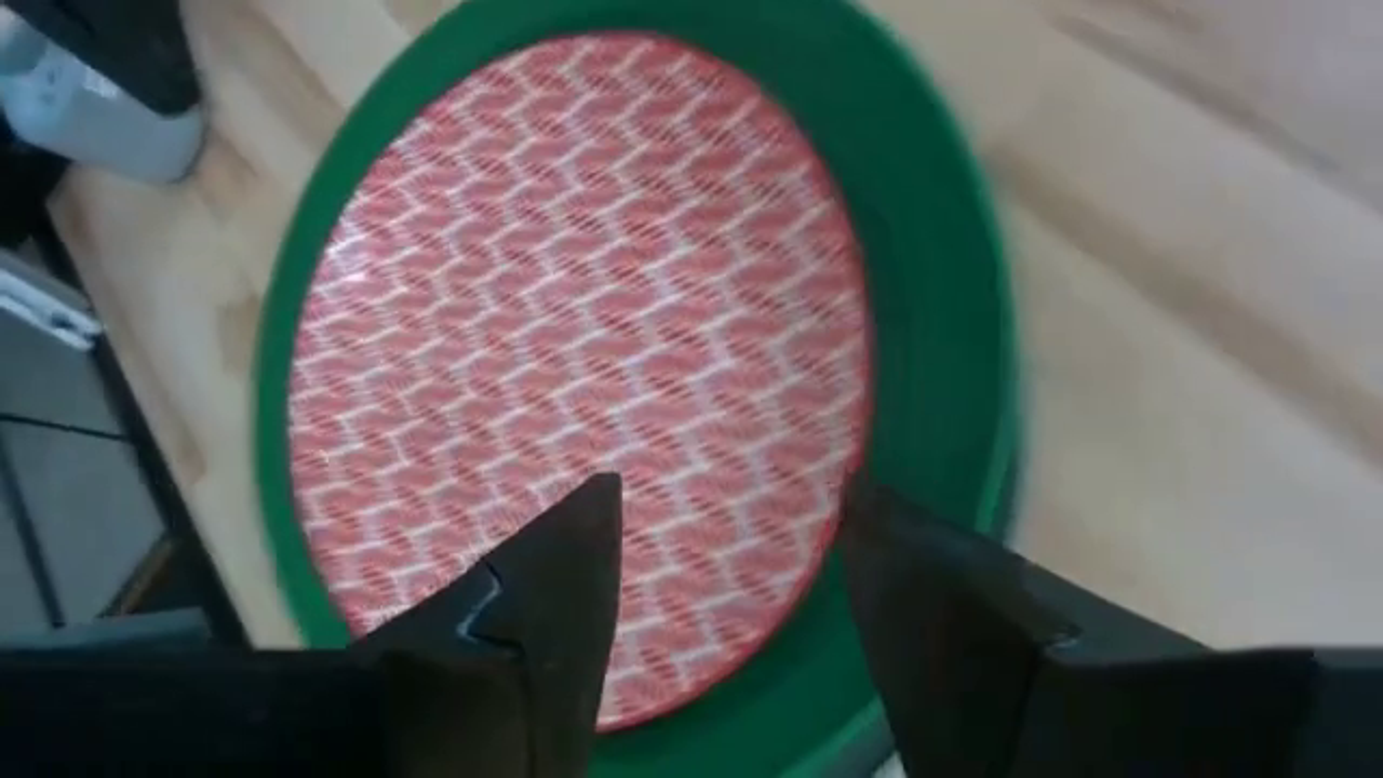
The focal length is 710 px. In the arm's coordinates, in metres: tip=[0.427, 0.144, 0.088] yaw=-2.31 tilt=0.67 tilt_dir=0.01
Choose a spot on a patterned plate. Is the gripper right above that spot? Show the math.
Patterned plate: pixel (560, 325)
Spot straight below the gripper: (897, 489)
Error right in the picture ≈ -0.097 m
Error up in the picture ≈ 0.051 m
Picture right, in the arm's axes = (cos(yaw), sin(yaw)) = (cos(-2.31), sin(-2.31)) = (-0.674, -0.739)
Picture up, in the arm's axes = (-sin(yaw), cos(yaw)) = (0.739, -0.674)
Move = error right · picture right + error up · picture up = -0.097 · (-0.674, -0.739) + 0.051 · (0.739, -0.674) = (0.103, 0.037) m
New position = tip + move = (0.427, 0.144) + (0.103, 0.037) = (0.530, 0.181) m
Distance to move = √(0.103² + 0.037²) = 0.109 m
Lined up (within 0.02 m)? 0.109 ≥ 0.02, so no
